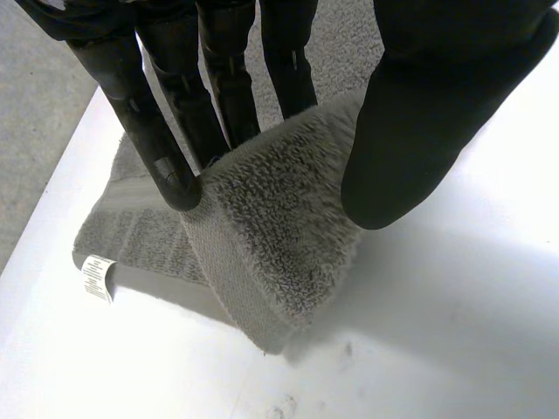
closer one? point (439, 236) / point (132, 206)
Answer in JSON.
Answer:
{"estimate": "point (439, 236)"}
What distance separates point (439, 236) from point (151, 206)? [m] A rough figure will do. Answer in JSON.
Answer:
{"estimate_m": 0.24}
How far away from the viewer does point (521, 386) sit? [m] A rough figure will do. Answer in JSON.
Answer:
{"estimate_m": 0.13}
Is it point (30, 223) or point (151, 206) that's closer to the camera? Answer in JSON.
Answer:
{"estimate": "point (151, 206)"}
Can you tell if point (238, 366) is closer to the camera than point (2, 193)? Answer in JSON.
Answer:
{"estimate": true}
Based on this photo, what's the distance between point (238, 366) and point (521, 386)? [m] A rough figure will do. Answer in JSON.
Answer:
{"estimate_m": 0.14}
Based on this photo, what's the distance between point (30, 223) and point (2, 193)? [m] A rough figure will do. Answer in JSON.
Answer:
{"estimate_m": 0.06}
